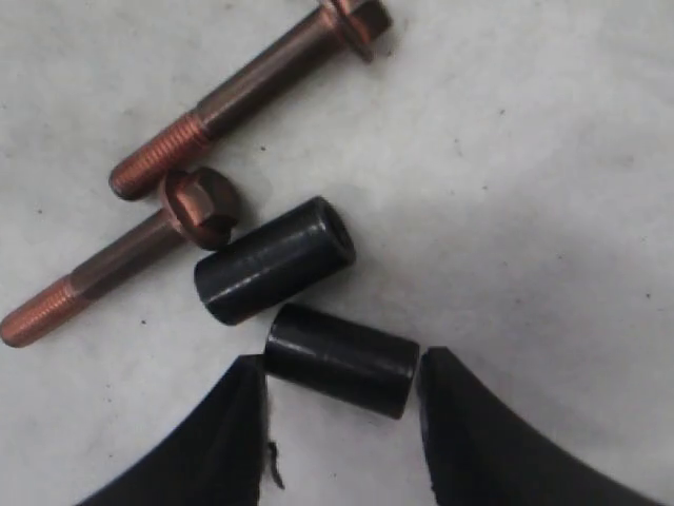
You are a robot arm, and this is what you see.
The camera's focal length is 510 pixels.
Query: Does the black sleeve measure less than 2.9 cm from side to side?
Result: Yes
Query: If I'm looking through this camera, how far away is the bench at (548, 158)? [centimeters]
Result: 11.7 cm, roughly.
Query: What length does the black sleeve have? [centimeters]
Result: It measures roughly 3.5 cm.
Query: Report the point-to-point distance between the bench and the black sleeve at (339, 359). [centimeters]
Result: They're about 6.5 cm apart.
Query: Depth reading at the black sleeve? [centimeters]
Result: Depth: 11.8 cm.
